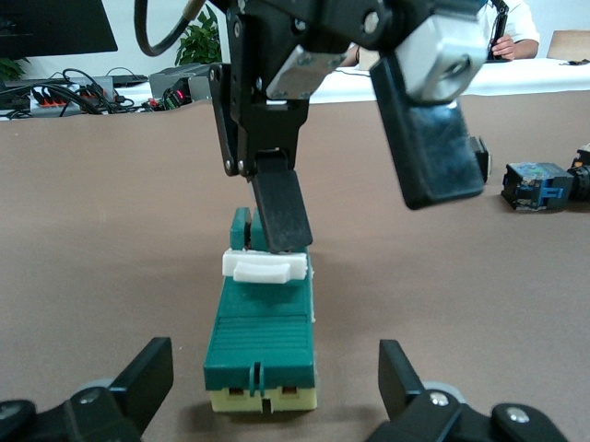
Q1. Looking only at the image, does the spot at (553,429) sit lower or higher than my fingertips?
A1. lower

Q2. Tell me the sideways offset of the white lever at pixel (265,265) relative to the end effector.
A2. left by 0.005 metres

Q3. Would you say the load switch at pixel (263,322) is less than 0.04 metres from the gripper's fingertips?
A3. yes

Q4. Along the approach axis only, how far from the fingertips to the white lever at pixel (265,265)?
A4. 0.008 metres

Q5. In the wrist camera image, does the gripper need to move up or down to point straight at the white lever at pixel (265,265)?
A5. up

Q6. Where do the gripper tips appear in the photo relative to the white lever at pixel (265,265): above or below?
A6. below

